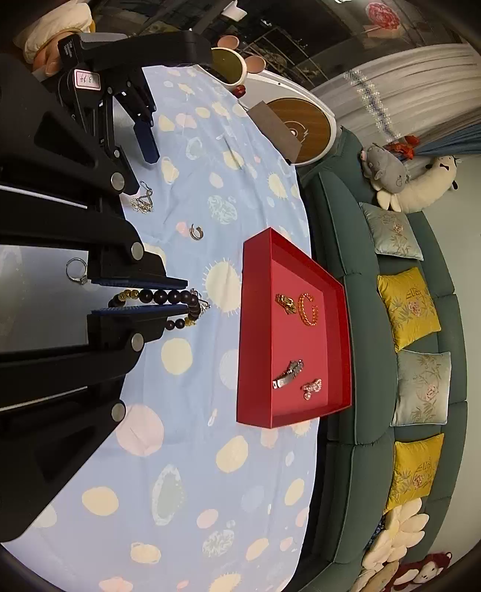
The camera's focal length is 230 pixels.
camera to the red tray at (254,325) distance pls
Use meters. The camera is 0.250m from the red tray at (254,325).
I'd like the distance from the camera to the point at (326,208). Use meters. Maybe 1.031m.
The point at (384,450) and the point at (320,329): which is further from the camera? The point at (384,450) is deeper.
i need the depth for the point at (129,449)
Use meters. 0.140m or so.
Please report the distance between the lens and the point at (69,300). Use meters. The depth is 0.142m.
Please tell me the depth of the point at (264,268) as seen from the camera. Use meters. It's about 0.266m away.
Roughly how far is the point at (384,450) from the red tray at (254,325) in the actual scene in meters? ~0.922m
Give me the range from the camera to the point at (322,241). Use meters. Depth: 1.016m.
